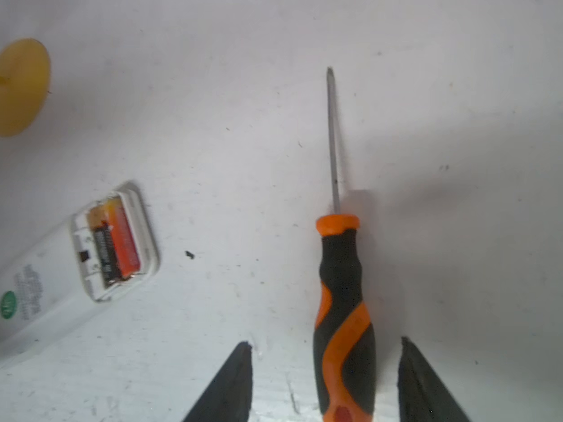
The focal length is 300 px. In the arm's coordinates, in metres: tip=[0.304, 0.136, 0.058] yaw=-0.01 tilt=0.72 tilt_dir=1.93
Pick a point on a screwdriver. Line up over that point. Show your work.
Screwdriver: at (343, 341)
Where the gripper would land: (342, 334)
Gap right in the image ≈ 0.000 m
Gap up in the image ≈ -0.002 m
Image right, in the arm's axes = (cos(yaw), sin(yaw)) = (cos(-0.01), sin(-0.01)) = (1.000, -0.010)
Image up, in the arm's axes = (-sin(yaw), cos(yaw)) = (0.010, 1.000)
Move = gap right × image right + gap up × image up = 0.000 × (1.000, -0.010) + (-0.002) × (0.010, 1.000) = (0.000, -0.002) m
Goal = tip + move = (0.304, 0.136) + (0.000, -0.002) = (0.304, 0.134) m
Length of the move = √(0.000² + (-0.002)²) = 0.002 m
Lined up to begin with (within 0.02 m)? 0.002 < 0.02, so yes
